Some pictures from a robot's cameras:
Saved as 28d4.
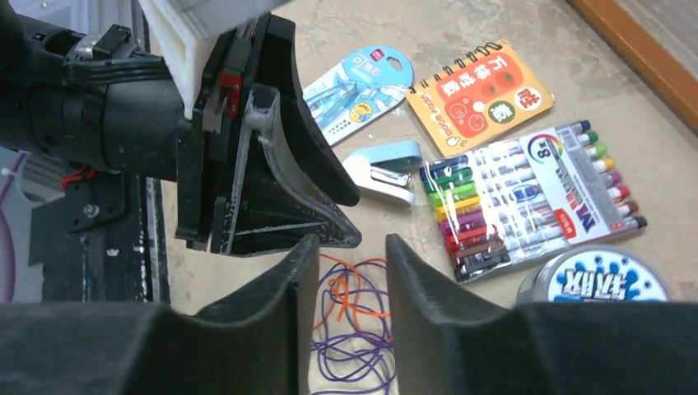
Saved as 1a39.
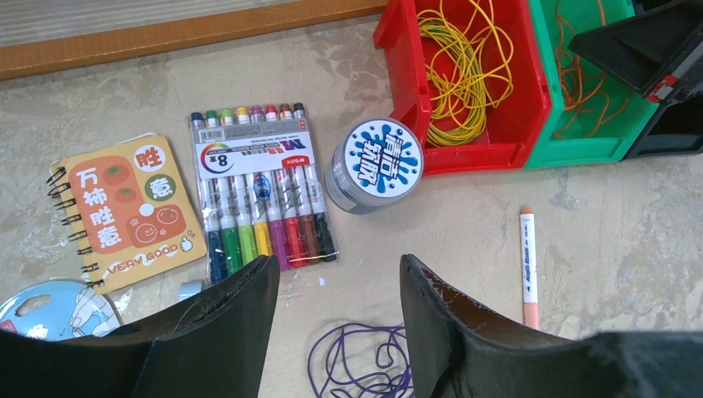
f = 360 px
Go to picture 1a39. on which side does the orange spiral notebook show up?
left
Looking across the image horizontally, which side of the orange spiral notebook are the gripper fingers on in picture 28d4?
left
